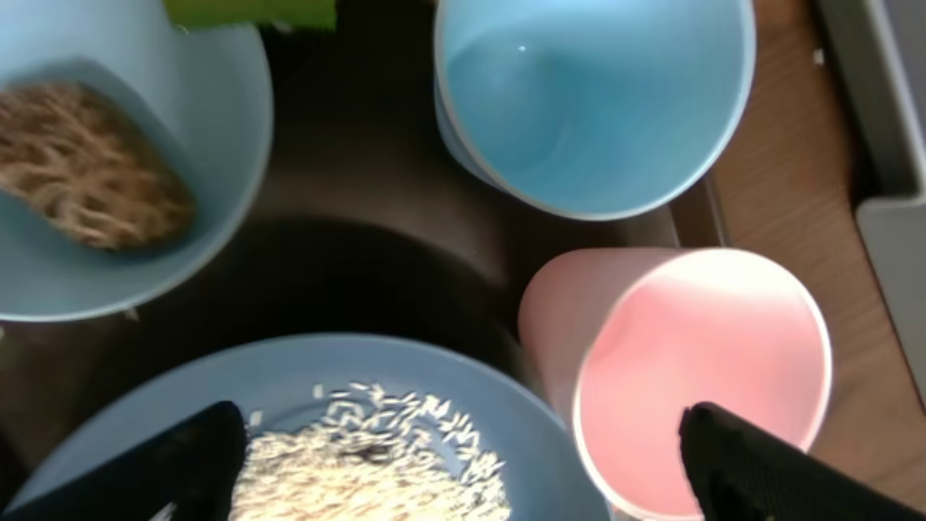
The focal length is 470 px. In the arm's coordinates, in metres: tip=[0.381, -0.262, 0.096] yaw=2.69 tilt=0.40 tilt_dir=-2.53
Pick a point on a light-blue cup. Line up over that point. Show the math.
Light-blue cup: at (593, 87)
Where the gripper would land: (414, 317)
Gap right in the picture ≈ 0.060 m
Gap up in the picture ≈ 0.088 m
Picture right, in the arm's axes = (cos(yaw), sin(yaw)) = (cos(2.69), sin(2.69)) = (-0.900, 0.436)
Picture up, in the arm's axes = (-sin(yaw), cos(yaw)) = (-0.436, -0.900)
Move = gap right × picture right + gap up × picture up = 0.060 × (-0.900, 0.436) + 0.088 × (-0.436, -0.900) = (-0.092, -0.053) m
Target = tip + move = (0.381, -0.262) + (-0.092, -0.053) = (0.289, -0.315) m
Length of the move = √((-0.092)² + (-0.053)²) = 0.106 m
Lined up already (within 0.02 m)? 0.106 ≥ 0.02, so no
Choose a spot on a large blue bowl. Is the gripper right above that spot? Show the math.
Large blue bowl: at (262, 375)
Where the gripper would land: (414, 317)
Gap right in the picture ≈ -0.059 m
Gap up in the picture ≈ -0.021 m
Picture right, in the arm's axes = (cos(yaw), sin(yaw)) = (cos(2.69), sin(2.69)) = (-0.900, 0.436)
Picture up, in the arm's axes = (-sin(yaw), cos(yaw)) = (-0.436, -0.900)
Move = gap right × picture right + gap up × picture up = -0.059 × (-0.900, 0.436) + (-0.021) × (-0.436, -0.900) = (0.062, -0.007) m
Target = tip + move = (0.381, -0.262) + (0.062, -0.007) = (0.443, -0.269) m
Length of the move = √(0.062² + (-0.007)²) = 0.062 m
Lined up (within 0.02 m)? 0.062 ≥ 0.02, so no
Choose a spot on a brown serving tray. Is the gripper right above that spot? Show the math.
Brown serving tray: at (384, 246)
Where the gripper would land: (414, 317)
Gap right in the picture ≈ -0.012 m
Gap up in the picture ≈ 0.030 m
Picture right, in the arm's axes = (cos(yaw), sin(yaw)) = (cos(2.69), sin(2.69)) = (-0.900, 0.436)
Picture up, in the arm's axes = (-sin(yaw), cos(yaw)) = (-0.436, -0.900)
Move = gap right × picture right + gap up × picture up = -0.012 × (-0.900, 0.436) + 0.030 × (-0.436, -0.900) = (-0.002, -0.032) m
Target = tip + move = (0.381, -0.262) + (-0.002, -0.032) = (0.379, -0.294) m
Length of the move = √((-0.002)² + (-0.032)²) = 0.032 m
Lined up (within 0.02 m)? 0.032 ≥ 0.02, so no
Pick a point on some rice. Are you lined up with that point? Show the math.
Rice: at (352, 469)
Where the gripper would land: (414, 317)
Gap right in the picture ≈ -0.025 m
Gap up in the picture ≈ -0.062 m
Picture right, in the arm's axes = (cos(yaw), sin(yaw)) = (cos(2.69), sin(2.69)) = (-0.900, 0.436)
Picture up, in the arm's axes = (-sin(yaw), cos(yaw)) = (-0.436, -0.900)
Move = gap right × picture right + gap up × picture up = -0.025 × (-0.900, 0.436) + (-0.062) × (-0.436, -0.900) = (0.050, 0.045) m
Target = tip + move = (0.381, -0.262) + (0.050, 0.045) = (0.431, -0.217) m
Length of the move = √(0.050² + 0.045²) = 0.067 m
Lined up (within 0.02 m)? 0.067 ≥ 0.02, so no
